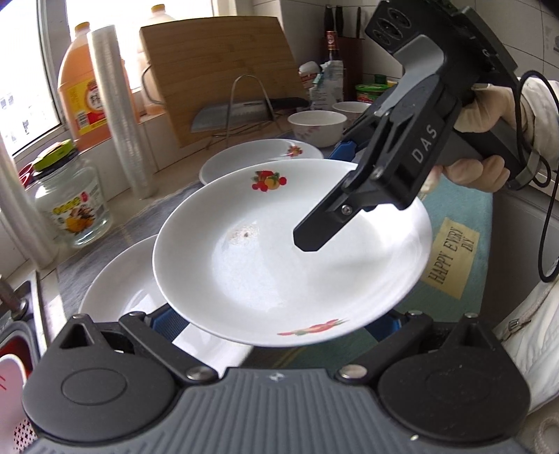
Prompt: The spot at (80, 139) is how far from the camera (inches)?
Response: 13.7 in, roughly.

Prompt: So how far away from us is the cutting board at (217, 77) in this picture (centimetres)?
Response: Its depth is about 42.6 cm.

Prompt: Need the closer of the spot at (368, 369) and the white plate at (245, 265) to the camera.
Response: Closer: the spot at (368, 369)

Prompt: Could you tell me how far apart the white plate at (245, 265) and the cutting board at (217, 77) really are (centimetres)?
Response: They're about 41.9 cm apart.

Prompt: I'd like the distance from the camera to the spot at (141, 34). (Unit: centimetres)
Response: Depth: 31.1 cm.

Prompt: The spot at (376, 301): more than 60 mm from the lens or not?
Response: yep

